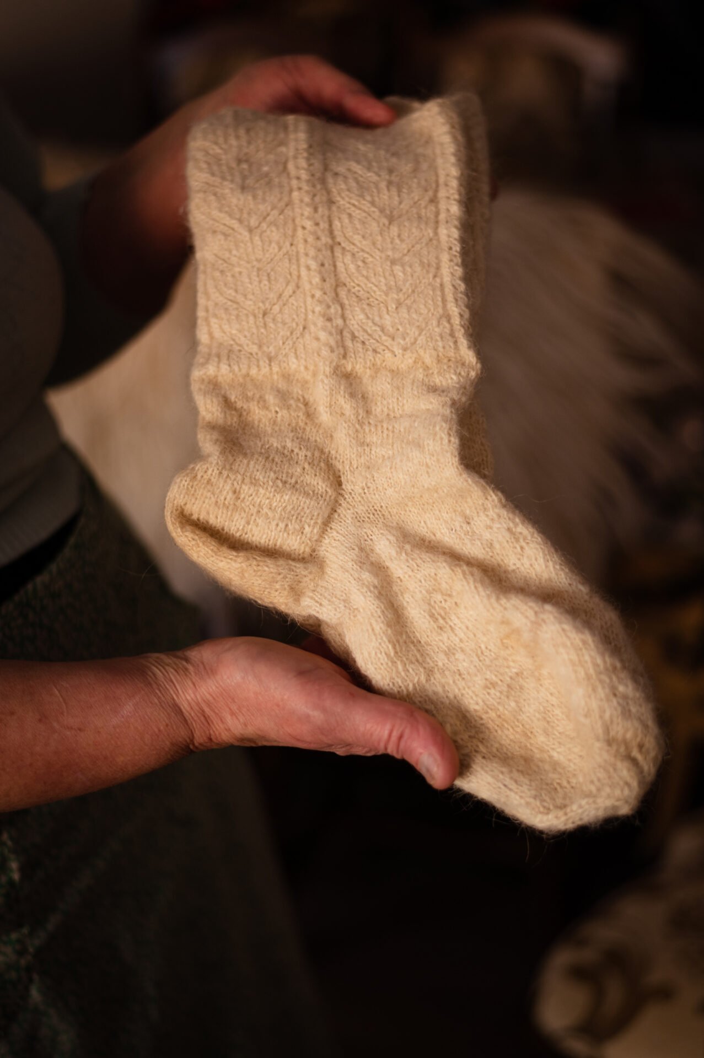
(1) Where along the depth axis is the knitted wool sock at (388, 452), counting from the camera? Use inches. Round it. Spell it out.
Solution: twenty-two inches
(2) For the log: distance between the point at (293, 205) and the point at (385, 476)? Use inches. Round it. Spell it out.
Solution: six inches
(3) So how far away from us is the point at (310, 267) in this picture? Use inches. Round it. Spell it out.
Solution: twenty-three inches
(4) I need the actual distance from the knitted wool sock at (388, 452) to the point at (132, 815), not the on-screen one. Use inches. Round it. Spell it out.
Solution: ten inches
